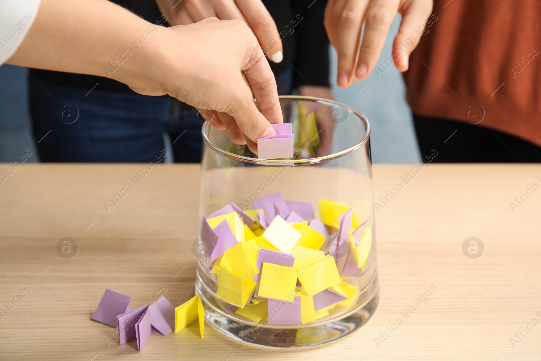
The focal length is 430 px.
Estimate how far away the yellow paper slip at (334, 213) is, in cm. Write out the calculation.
Edge pixels: (320, 212), (358, 219)
Real size ~ 4.2 cm
Size in pixels = sqrt((358 - 320)**2 + (219 - 212)**2) = 39 px
Distance = focal length * real size / size in pixels = 430 * 4.2 / 39 = 46.3 cm
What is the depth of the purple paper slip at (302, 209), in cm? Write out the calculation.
Edge pixels: (287, 205), (313, 207)
Real size ~ 3.1 cm
Size in pixels = sqrt((313 - 287)**2 + (207 - 205)**2) = 26 px
Distance = focal length * real size / size in pixels = 430 * 3.1 / 26 = 51.3 cm
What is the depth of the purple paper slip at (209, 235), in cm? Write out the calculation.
Edge pixels: (203, 215), (210, 254)
Real size ~ 4.0 cm
Size in pixels = sqrt((210 - 203)**2 + (254 - 215)**2) = 40 px
Distance = focal length * real size / size in pixels = 430 * 4.0 / 40 = 43.0 cm
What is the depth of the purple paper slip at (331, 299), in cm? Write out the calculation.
Edge pixels: (315, 309), (346, 297)
Real size ~ 3.3 cm
Size in pixels = sqrt((346 - 315)**2 + (309 - 297)**2) = 33 px
Distance = focal length * real size / size in pixels = 430 * 3.3 / 33 = 43.0 cm
